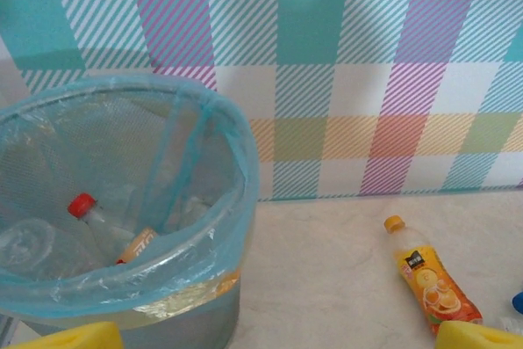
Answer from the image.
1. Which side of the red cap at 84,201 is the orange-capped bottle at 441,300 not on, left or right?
Left
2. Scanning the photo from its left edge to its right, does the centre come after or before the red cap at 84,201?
After
